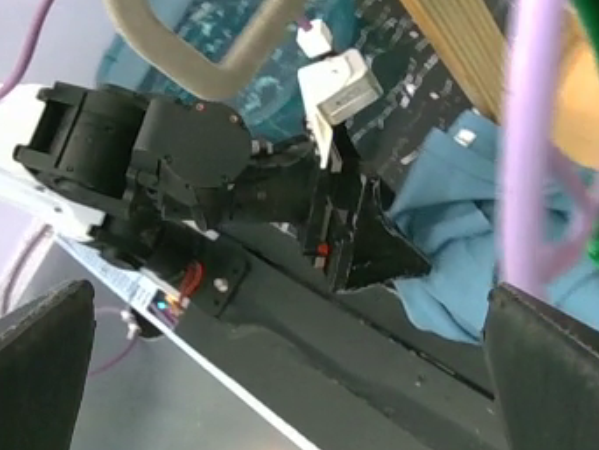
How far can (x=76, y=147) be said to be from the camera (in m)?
0.45

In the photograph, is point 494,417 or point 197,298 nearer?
point 494,417

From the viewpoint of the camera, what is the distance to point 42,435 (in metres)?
0.12

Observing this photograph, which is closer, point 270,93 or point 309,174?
point 309,174

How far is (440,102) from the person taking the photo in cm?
69.8

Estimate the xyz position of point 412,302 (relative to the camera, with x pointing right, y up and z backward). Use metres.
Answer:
(0.092, -0.063, -0.563)

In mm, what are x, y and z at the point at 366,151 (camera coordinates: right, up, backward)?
(71, 78, -726)

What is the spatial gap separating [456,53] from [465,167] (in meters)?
0.09

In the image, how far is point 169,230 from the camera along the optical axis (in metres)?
0.76

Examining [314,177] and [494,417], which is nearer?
[314,177]

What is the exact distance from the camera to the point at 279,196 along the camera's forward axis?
48.6 cm

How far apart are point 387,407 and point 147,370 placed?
0.30m

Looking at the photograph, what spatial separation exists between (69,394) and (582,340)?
0.10m

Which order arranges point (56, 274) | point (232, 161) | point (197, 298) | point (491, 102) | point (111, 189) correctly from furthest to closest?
point (56, 274)
point (197, 298)
point (491, 102)
point (111, 189)
point (232, 161)

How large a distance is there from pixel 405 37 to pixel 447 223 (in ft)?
1.00

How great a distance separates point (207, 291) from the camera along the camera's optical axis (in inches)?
30.14

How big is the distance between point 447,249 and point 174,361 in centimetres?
36.5

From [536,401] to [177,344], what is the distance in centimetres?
68.2

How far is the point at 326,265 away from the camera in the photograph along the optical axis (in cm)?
50.2

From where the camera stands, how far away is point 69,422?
136 millimetres

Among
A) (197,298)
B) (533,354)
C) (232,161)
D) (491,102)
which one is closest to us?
(533,354)

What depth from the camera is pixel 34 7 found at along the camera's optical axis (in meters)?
0.89

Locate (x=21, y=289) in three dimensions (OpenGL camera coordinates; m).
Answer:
(-0.397, -0.092, -0.974)
